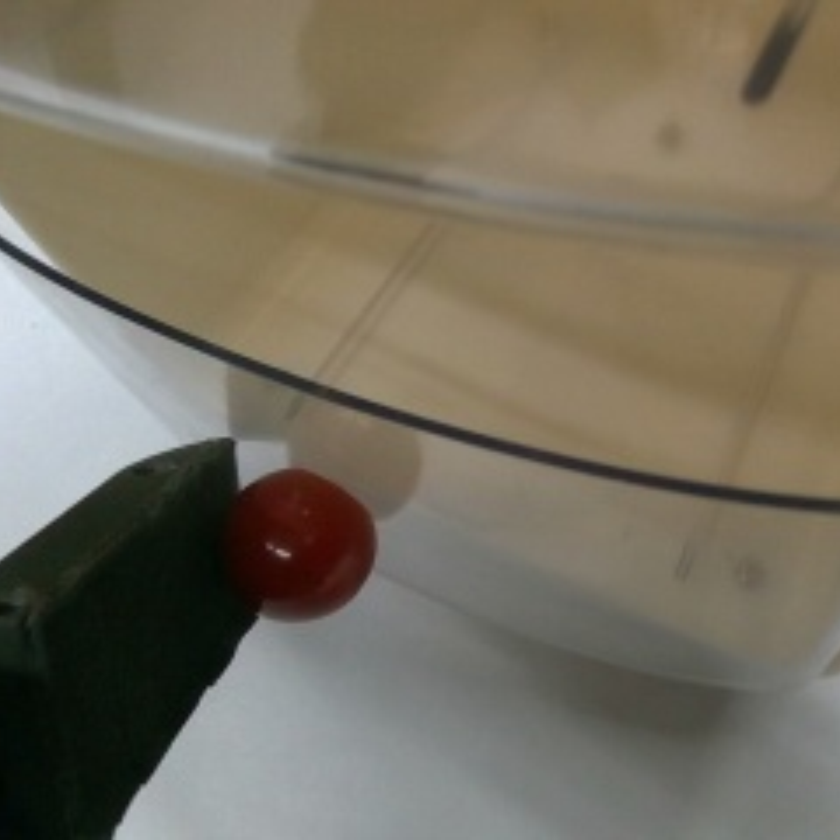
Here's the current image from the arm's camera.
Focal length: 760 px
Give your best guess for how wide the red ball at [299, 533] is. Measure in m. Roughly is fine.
0.02 m
